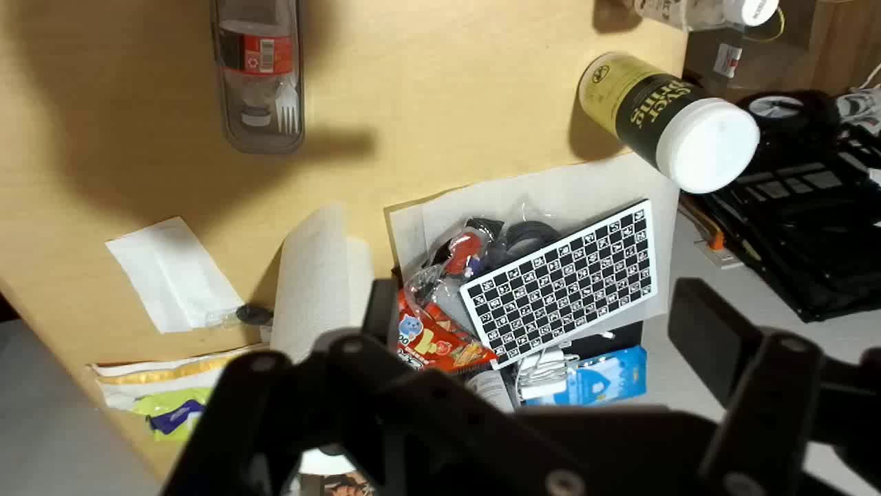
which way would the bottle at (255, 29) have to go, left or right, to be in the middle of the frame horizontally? right
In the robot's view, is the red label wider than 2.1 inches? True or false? false
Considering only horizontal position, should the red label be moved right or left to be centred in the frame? right
